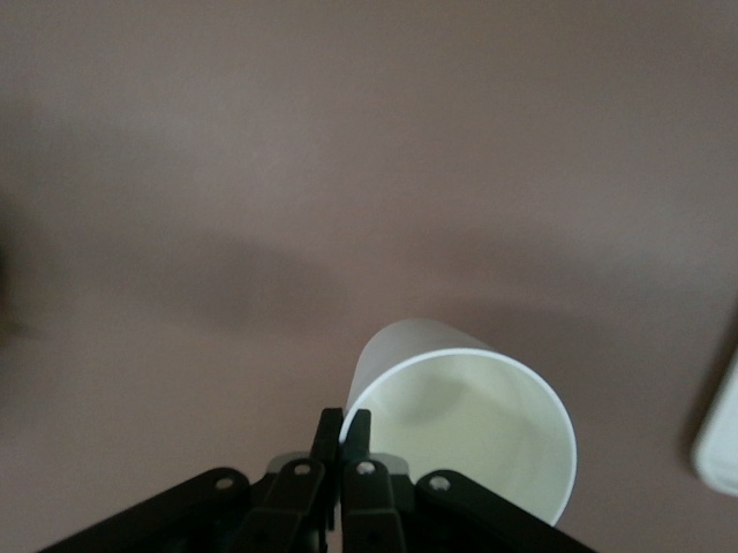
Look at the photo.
Find the cup and give the pixel. It may not be in the frame, in which case answer missing.
(462, 422)
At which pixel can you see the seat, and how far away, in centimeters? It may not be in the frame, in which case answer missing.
missing
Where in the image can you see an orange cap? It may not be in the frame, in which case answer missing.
missing
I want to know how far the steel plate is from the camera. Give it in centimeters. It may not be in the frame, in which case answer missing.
missing
